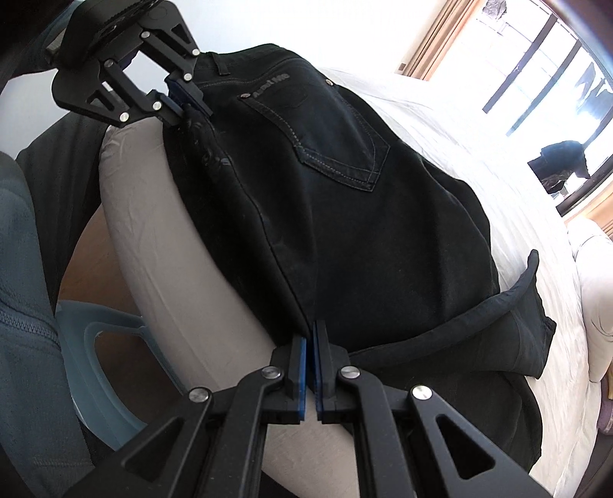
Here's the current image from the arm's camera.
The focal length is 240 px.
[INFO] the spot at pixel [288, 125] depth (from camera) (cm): 14.1
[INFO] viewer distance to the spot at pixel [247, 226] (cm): 11.8
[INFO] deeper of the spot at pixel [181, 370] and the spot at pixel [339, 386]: spot at pixel [181, 370]
